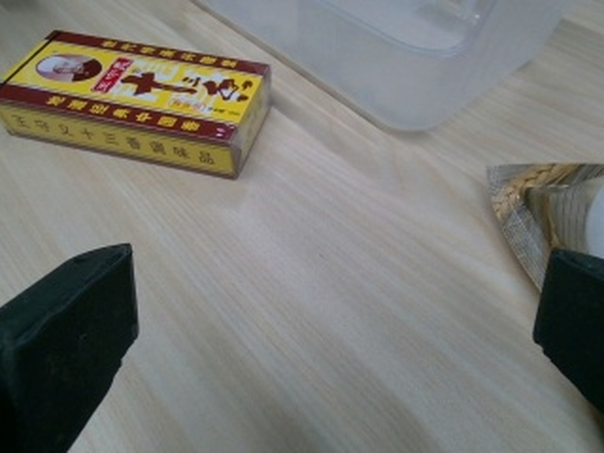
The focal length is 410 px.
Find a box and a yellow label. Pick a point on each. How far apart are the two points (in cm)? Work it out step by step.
Box: pixel (159, 104), depth ≈ 18.2 cm
Yellow label: pixel (89, 134), depth ≈ 18.7 cm
Difference in the image plane ≈ 3.6 cm
Depth difference = 18.7 − 18.2 = 0.5 cm
Distance = √(difference in the image plane² + depth difference²) = √(3.6² + 0.5²) = 3.6 cm
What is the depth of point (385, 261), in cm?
16.4
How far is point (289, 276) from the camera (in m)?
0.160
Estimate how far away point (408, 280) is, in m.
0.159
